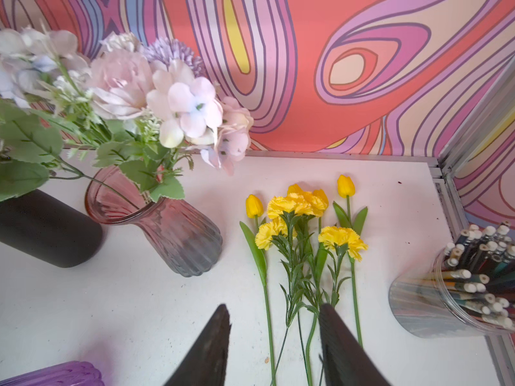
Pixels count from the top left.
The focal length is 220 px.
**The frilly yellow flower at (x=333, y=236): left or right of the hand?**
right

**Where does the rose at (x=121, y=78) sit laterally compared with the fingertips? No need to be exact.**
left: 120 mm

**how much sideways and how much vertical for the gripper to target the pastel bouquet at (x=134, y=105)
No need to be exact.**
left: 110 mm; up: 69 mm

